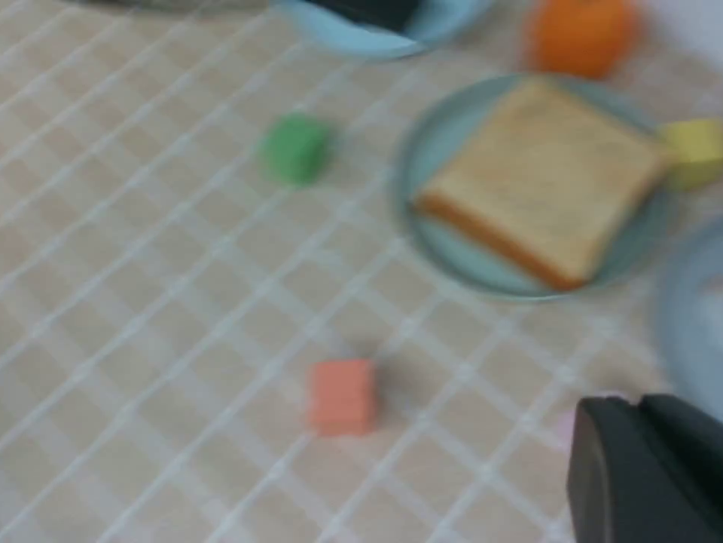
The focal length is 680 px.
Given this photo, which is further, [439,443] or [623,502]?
[439,443]

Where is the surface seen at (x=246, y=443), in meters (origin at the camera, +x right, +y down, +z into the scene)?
(-0.071, 0.106, 0.419)

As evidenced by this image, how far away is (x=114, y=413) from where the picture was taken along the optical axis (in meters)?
0.434

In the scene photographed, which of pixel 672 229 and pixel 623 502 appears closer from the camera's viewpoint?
pixel 623 502

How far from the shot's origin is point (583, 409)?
0.104 metres

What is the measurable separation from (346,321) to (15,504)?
9.01 inches

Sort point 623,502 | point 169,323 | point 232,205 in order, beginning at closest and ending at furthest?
point 623,502 → point 169,323 → point 232,205

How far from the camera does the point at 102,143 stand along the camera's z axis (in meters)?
0.549

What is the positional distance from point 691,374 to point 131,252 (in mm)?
384

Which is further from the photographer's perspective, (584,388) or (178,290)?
(178,290)

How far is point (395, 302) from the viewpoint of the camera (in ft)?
1.515

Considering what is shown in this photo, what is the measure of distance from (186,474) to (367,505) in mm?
111

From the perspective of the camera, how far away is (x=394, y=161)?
1.707 feet

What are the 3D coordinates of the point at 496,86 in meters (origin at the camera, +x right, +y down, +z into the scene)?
(0.103, -0.141, 0.525)

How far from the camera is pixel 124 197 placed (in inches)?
20.50

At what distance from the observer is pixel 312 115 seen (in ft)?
1.799

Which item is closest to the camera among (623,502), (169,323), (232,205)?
(623,502)

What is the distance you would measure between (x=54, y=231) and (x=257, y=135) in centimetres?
16.8

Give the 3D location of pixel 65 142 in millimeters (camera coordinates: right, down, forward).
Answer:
(-238, -103, 552)

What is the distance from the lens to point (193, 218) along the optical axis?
19.97 inches

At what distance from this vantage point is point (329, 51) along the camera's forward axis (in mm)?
580

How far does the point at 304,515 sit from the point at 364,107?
1.032 feet

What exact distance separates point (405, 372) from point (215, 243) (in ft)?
0.556
